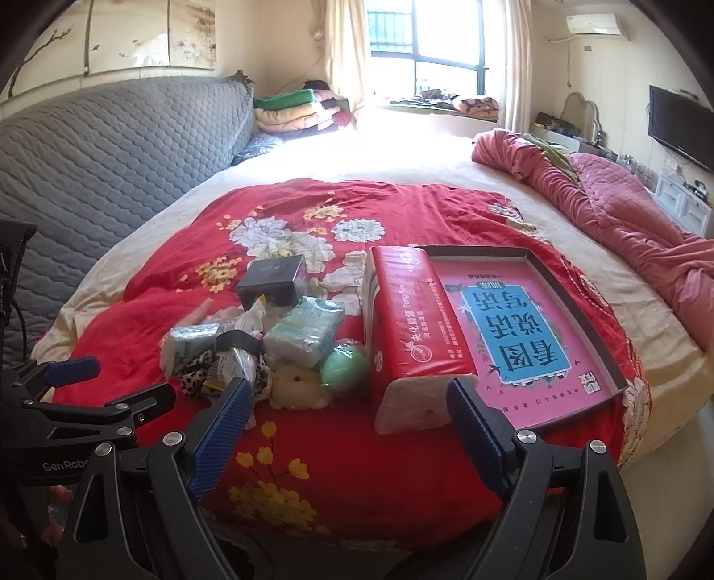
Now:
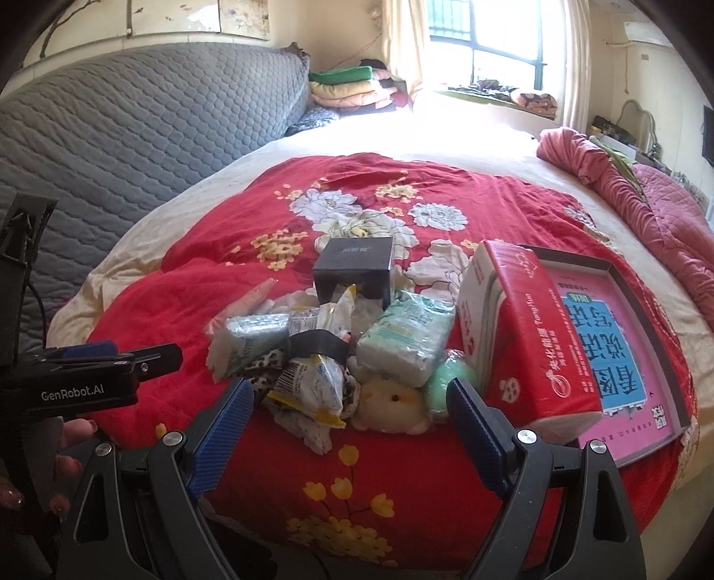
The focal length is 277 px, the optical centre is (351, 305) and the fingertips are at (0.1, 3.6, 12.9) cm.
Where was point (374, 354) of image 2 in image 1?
[275, 345]
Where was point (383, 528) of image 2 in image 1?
[304, 491]
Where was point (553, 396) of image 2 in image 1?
[410, 362]
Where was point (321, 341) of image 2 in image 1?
[237, 339]
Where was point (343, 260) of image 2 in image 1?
[261, 277]
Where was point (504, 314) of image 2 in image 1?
[376, 303]
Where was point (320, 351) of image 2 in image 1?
[235, 345]
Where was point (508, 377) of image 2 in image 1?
[377, 351]
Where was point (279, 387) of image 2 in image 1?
[210, 376]
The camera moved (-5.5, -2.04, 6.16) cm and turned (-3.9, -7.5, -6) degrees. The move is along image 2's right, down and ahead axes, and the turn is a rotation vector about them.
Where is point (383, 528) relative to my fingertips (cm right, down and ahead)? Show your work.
Same point in image 1: (304, 491)
Lens distortion: too large to triangulate
Depth ≈ 15.4 cm
Right of the camera ≈ 2.4 cm
Down from the camera ≈ 16.5 cm
Offset = (right, down, depth) − fingertips = (2.4, 16.5, 15.4) − (0.1, 3.6, 12.9) = (2.3, 12.9, 2.5) cm
Would closing now pinch that exact spot? no
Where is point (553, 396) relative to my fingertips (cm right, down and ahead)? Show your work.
Same point in image 1: (410, 362)
Lens distortion: too large to triangulate
Depth ≈ 12.2 cm
Right of the camera ≈ 11.7 cm
Down from the camera ≈ 5.3 cm
Offset = (right, down, depth) − fingertips = (11.7, 5.3, 12.2) − (0.1, 3.6, 12.9) = (11.6, 1.7, -0.7) cm
Would closing now pinch that exact spot? no
